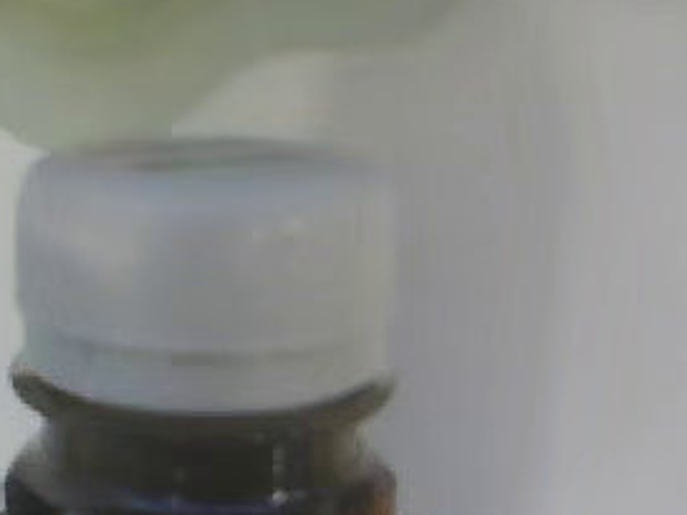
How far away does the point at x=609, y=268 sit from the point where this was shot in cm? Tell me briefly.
Maybe 30.4 centimetres.
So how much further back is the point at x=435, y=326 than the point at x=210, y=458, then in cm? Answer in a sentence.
The point at x=435, y=326 sits 21.0 centimetres further back.
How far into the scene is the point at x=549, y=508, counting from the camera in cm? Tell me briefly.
Depth: 30.1 centimetres.
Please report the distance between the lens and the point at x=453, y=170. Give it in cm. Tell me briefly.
Estimated at 30.0 centimetres.
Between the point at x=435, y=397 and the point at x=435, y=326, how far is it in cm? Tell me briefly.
Roughly 1.7 centimetres in a straight line.
